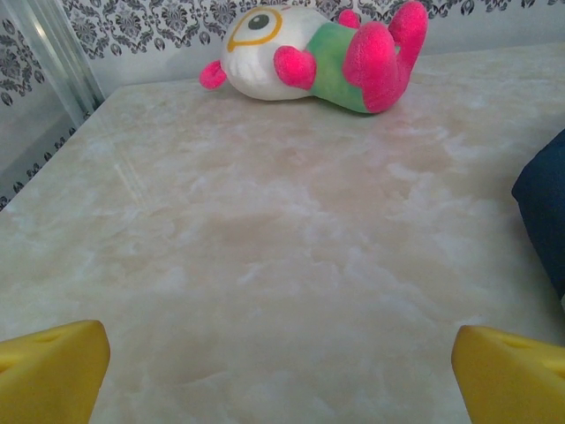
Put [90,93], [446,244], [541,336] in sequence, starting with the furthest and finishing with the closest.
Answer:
1. [90,93]
2. [446,244]
3. [541,336]

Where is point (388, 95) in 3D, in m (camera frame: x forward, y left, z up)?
(0.296, -0.096, 0.102)

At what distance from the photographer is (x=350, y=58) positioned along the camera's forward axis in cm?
27.0

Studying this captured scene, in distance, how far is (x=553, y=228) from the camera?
16.2cm

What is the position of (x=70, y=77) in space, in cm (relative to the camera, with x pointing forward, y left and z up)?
(44.3, 26.6, 17.7)

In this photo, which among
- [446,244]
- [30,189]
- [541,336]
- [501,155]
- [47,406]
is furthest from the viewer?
[30,189]

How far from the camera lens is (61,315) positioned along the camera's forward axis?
20.5 cm

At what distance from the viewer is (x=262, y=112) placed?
1.153ft

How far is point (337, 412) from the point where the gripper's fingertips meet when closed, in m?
0.079

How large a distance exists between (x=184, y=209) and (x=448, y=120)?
23.2 cm

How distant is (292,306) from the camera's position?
18.9 centimetres

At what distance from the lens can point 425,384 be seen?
0.151 m

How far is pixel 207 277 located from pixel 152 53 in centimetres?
35.2

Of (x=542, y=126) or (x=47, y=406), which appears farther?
(x=542, y=126)

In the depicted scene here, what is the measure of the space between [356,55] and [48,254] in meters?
0.270

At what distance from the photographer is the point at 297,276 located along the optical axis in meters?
0.202

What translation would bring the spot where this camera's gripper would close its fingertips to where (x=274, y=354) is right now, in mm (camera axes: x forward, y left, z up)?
(77, 2, -34)

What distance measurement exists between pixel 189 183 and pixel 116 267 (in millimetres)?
89

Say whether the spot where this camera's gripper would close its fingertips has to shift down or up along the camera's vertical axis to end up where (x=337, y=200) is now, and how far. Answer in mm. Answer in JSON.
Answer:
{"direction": "up", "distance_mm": 45}

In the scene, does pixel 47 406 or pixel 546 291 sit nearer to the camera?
pixel 47 406

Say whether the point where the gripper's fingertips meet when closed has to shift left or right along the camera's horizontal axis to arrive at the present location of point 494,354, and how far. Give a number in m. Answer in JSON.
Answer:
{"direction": "right", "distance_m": 0.048}

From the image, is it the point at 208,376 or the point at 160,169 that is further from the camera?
the point at 160,169

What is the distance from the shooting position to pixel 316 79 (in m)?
0.307

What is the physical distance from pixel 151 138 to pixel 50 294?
0.181m

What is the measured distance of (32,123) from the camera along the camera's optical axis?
1.332 feet

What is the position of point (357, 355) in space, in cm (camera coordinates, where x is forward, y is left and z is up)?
(16.5, -3.9, -6.7)
